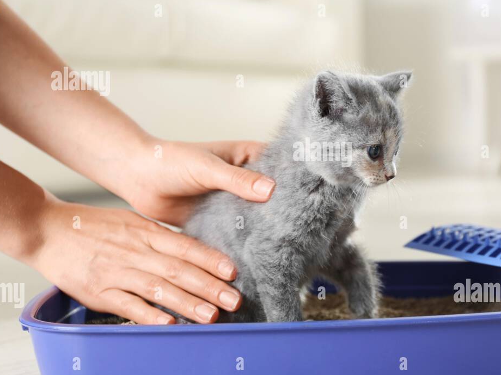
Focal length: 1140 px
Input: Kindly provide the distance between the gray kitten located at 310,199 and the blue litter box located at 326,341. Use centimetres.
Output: 13.7
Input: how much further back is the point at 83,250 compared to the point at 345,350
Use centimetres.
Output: 14.0
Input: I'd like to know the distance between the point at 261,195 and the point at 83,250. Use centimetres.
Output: 16.6
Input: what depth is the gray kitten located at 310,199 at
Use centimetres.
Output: 90.5
